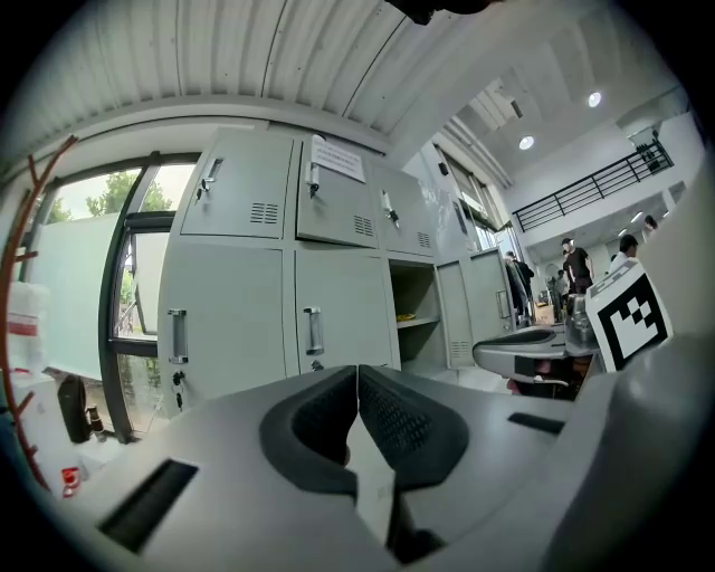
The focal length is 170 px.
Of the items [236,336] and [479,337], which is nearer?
[236,336]

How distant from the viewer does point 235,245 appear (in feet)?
1.134

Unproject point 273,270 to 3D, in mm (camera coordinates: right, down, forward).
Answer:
(-197, -28, 375)

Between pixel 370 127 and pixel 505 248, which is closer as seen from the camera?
pixel 370 127

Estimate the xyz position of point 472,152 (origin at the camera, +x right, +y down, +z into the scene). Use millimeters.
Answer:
(3208, -3638, 3473)

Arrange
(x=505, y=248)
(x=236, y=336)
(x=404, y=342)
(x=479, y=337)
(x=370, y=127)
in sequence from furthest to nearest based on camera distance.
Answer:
(x=505, y=248), (x=370, y=127), (x=404, y=342), (x=479, y=337), (x=236, y=336)

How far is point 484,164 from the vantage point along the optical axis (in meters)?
3.817

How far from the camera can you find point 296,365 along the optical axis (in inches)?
13.90

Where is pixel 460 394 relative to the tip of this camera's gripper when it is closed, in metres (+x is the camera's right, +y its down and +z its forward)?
(0.040, -0.001, -0.047)

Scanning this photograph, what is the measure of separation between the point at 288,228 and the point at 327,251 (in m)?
0.122

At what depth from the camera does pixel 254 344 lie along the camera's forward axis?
0.318 m

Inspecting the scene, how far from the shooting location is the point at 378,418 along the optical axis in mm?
81

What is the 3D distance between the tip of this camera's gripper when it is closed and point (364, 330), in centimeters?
34.5

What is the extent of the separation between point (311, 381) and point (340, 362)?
1.111 feet

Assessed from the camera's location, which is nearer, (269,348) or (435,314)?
(269,348)

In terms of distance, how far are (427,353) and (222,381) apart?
766mm

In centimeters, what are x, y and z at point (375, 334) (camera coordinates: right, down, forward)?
(5.3, 14.5, 45.9)

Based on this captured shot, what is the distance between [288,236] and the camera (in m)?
0.414

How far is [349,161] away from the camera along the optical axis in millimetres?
566

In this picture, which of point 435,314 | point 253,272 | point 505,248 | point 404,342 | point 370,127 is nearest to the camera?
point 253,272

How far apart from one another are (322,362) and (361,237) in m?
0.367

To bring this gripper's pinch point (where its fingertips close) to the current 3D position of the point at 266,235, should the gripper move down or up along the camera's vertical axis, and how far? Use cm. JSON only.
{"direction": "up", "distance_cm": 17.3}

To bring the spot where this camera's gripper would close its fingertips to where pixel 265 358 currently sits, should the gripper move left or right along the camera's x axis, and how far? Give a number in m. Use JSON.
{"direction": "left", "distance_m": 0.206}

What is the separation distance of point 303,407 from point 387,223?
602 mm

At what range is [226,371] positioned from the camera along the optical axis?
0.897 ft

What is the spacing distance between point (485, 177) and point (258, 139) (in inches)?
260.07

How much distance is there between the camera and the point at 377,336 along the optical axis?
45.9 cm
